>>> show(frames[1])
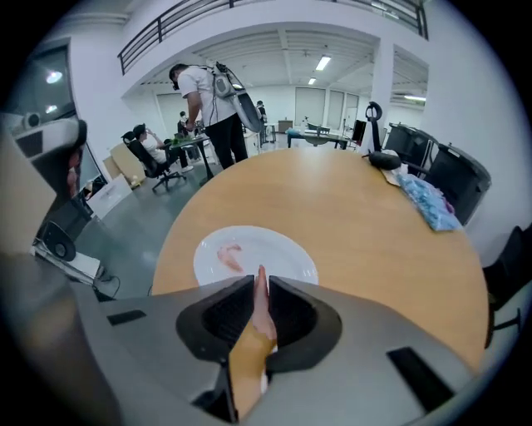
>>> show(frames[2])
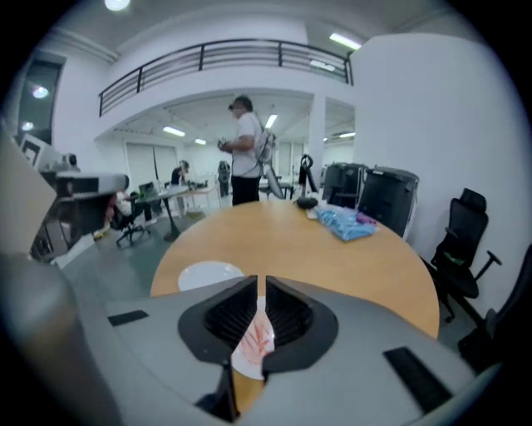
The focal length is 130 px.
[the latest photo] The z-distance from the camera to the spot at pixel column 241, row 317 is 8.0 cm.
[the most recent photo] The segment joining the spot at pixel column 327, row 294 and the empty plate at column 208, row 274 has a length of 30.9 cm.
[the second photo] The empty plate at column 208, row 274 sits 29.5 cm from the camera.
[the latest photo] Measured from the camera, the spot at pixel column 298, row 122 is 364.3 cm away.
